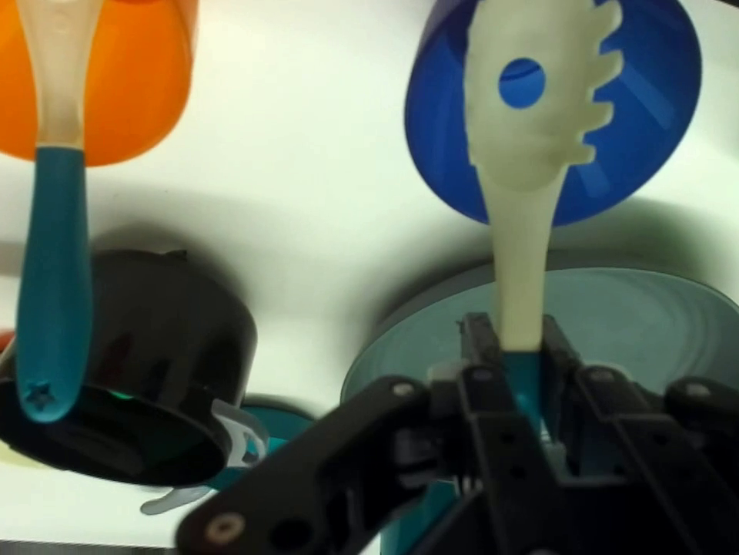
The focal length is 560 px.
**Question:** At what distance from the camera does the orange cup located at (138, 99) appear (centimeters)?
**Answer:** ~16.4 centimeters

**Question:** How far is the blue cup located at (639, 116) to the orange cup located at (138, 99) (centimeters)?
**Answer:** ~14.3 centimeters

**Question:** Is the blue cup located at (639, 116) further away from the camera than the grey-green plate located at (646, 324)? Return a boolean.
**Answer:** false

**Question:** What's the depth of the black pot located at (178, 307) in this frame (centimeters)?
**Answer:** ~27.3 centimeters

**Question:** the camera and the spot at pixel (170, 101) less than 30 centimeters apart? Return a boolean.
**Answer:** true

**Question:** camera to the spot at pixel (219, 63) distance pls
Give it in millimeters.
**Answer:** ~224 millimeters

